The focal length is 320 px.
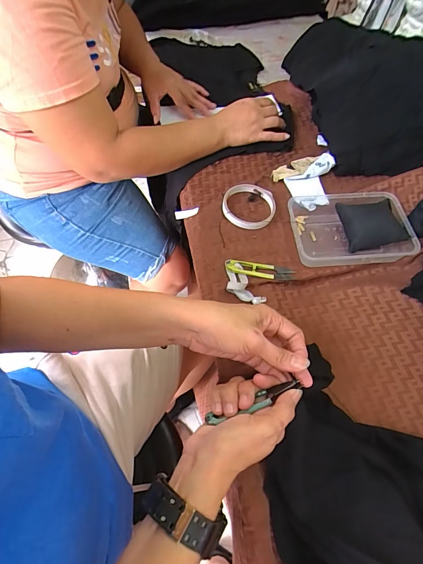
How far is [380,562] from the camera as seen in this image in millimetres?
305

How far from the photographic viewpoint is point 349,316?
461 mm

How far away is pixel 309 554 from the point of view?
319mm

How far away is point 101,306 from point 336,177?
47.0 cm

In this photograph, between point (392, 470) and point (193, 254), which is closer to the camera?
point (392, 470)

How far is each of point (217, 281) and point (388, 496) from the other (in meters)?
0.307

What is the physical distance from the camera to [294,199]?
0.511m

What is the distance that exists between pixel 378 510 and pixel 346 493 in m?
0.031

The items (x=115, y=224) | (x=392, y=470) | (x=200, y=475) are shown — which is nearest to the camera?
(x=200, y=475)

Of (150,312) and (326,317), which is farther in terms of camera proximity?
(326,317)

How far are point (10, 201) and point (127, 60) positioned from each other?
0.378 meters

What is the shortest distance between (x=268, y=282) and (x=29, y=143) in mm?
470

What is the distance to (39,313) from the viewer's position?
0.327m

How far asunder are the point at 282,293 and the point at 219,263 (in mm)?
102

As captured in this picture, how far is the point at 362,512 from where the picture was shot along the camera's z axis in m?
0.323

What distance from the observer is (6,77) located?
395mm

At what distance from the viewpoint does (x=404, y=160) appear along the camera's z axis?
56.5 cm

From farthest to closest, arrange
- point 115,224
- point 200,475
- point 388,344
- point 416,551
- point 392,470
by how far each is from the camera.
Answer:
point 115,224 → point 388,344 → point 392,470 → point 416,551 → point 200,475

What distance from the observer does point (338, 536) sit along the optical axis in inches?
12.51

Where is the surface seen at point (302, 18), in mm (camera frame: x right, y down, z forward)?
(252, -732, 896)

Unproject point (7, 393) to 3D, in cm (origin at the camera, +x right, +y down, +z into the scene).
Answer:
(-15.8, 8.7, 25.0)

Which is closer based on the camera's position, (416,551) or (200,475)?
(200,475)

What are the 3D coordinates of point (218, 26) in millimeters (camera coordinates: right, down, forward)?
(20, -695, 880)
